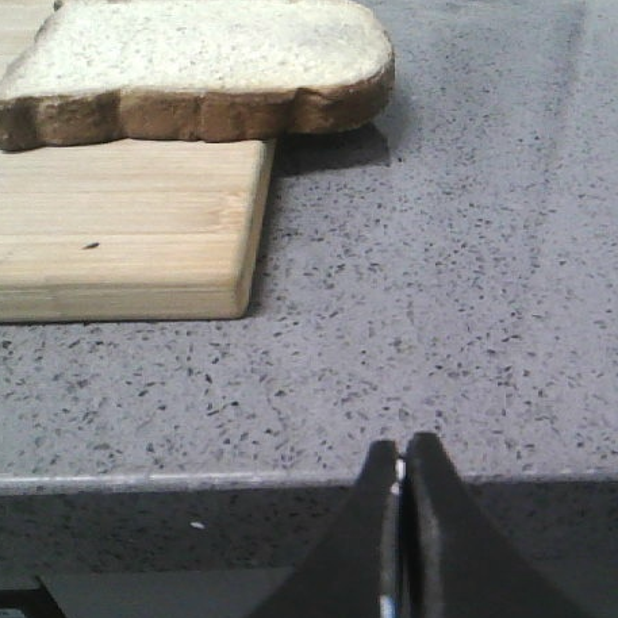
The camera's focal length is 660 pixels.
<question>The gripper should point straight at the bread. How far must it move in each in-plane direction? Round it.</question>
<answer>Left by 10 centimeters and up by 7 centimeters</answer>
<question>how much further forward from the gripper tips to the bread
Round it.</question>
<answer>~15 centimeters</answer>
